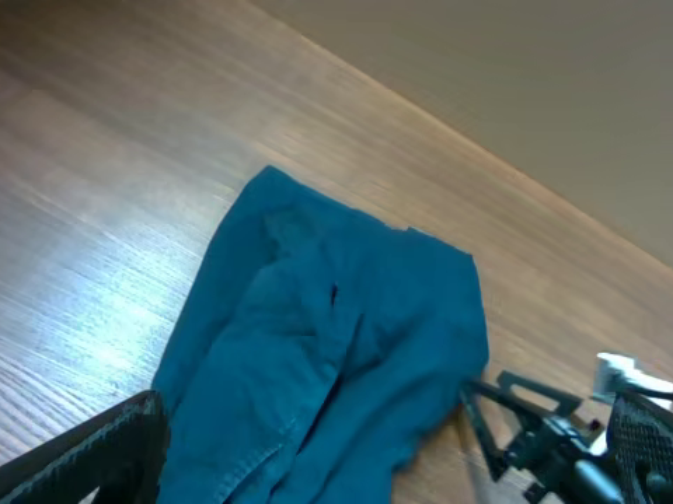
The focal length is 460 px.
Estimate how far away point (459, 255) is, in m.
0.543
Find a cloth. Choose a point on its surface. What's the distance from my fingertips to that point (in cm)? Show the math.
Where the fingertips would meet: at (386, 413), depth ≈ 9.5 cm
Cloth: at (327, 347), depth ≈ 44.3 cm
Forward = object depth − fingertip depth = 44.3 − 9.5 = 34.8 cm
Right of the fingertips ≈ -6.1 cm
Down from the fingertips ≈ 5.9 cm
Distance = √(forward² + right² + down²) = √(34.8² + (-6.1)² + 5.9²) = 35.8 cm
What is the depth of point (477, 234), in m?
0.574
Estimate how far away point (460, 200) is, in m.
0.589
